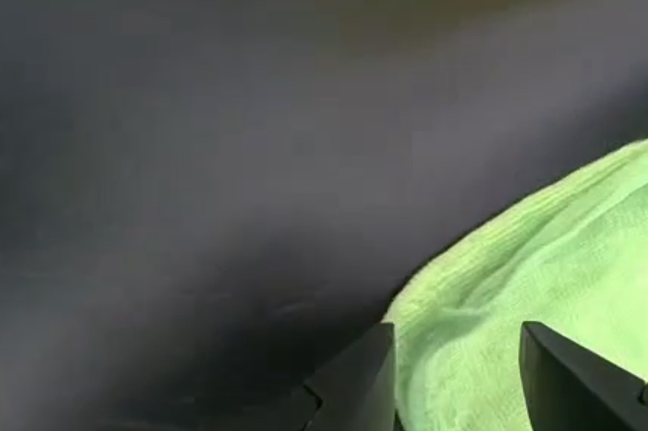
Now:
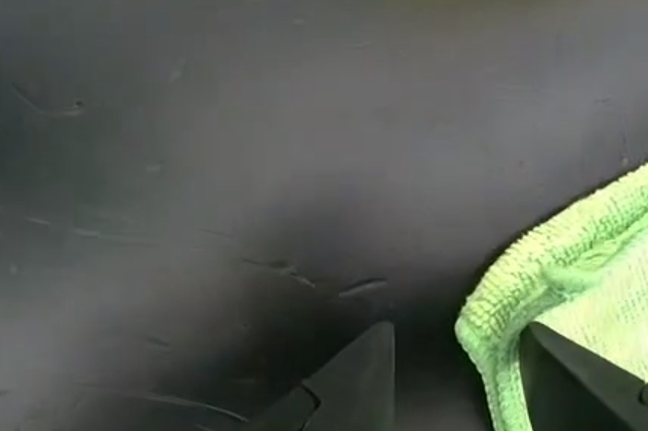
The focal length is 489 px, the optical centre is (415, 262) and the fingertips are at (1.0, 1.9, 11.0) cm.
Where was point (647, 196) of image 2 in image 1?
[532, 222]
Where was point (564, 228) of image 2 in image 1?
[459, 257]
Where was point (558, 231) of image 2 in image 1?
[453, 260]
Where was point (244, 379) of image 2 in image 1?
[187, 399]
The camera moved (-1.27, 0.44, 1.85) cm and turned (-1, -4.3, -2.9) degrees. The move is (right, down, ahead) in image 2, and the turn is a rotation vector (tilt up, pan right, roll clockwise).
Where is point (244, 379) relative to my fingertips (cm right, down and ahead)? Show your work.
In image 1: (187, 399)
Lens distortion: small, but the point shifts too little to triangulate reliably
Estimated depth ≈ 12.3 cm
Right of the camera = (x - centre x) * depth / focal length = (244 - 415) * 12.3 / 489 = -4.3 cm
Down from the camera = (y - centre y) * depth / focal length = (379 - 262) * 12.3 / 489 = 2.9 cm
From the fingertips = (right, down, depth) - fingertips = (-4.3, 2.9, 12.3) - (1.0, 1.9, 11.0) = (-5.3, 1.0, 1.3) cm
Between the fingers? no
